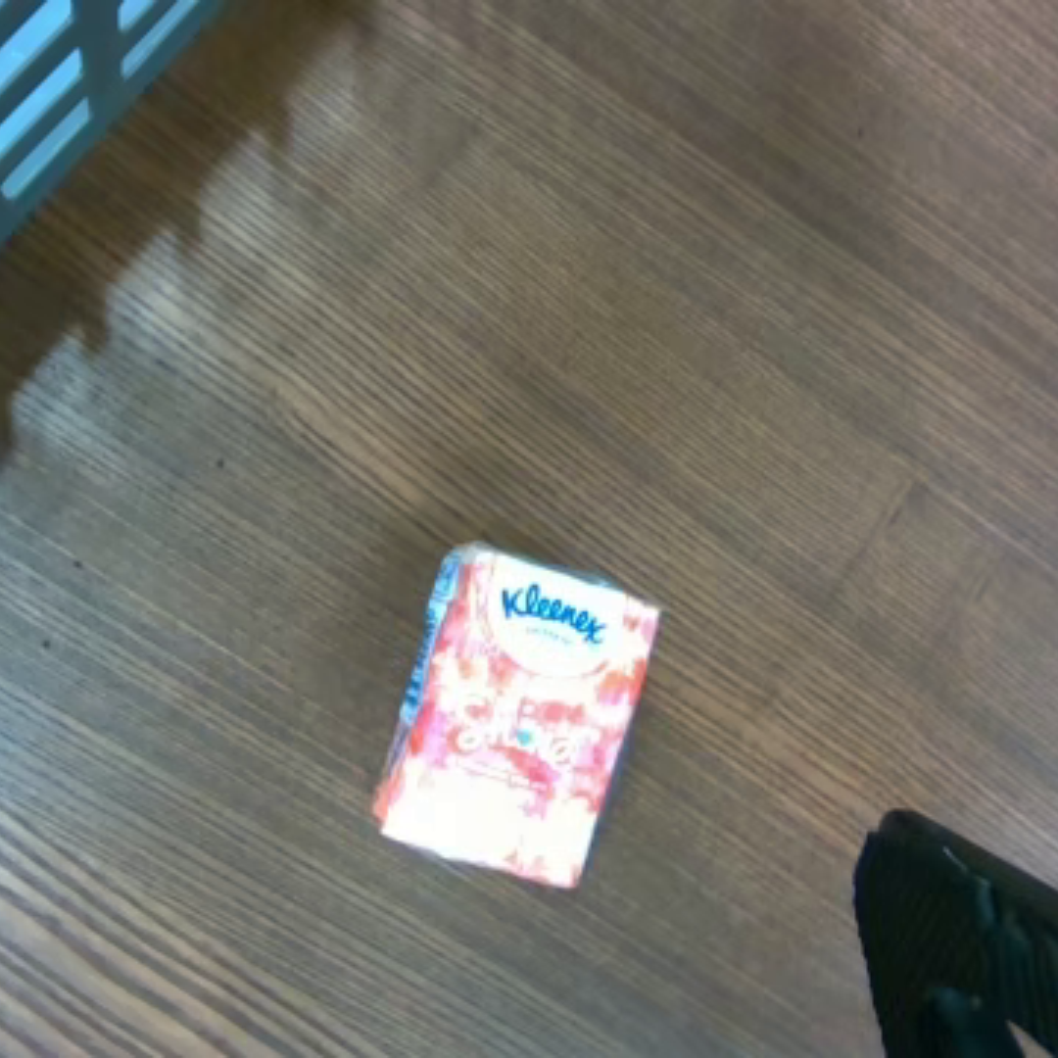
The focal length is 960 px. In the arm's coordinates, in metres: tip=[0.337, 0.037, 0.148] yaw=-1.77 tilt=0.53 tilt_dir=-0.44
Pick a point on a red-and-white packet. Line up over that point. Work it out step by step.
Red-and-white packet: at (542, 636)
Going straight down, the gripper lands at: (303, 688)
Gap right in the image: about 0.057 m
Gap up in the image: about 0.016 m
Image right, in the arm's axes = (cos(yaw), sin(yaw)) = (cos(-1.77), sin(-1.77)) = (-0.198, -0.980)
Image up, in the arm's axes = (-sin(yaw), cos(yaw)) = (0.980, -0.198)
Move = gap right * image right + gap up * image up = 0.057 * (-0.198, -0.980) + 0.016 * (0.980, -0.198) = (0.004, -0.059) m
New position = tip + move = (0.337, 0.037) + (0.004, -0.059) = (0.341, -0.022) m
Distance to move = sqrt(0.004^2 + (-0.059)^2) = 0.059 m
Lined up before moving (within 0.02 m)? 0.059 >= 0.02, so no
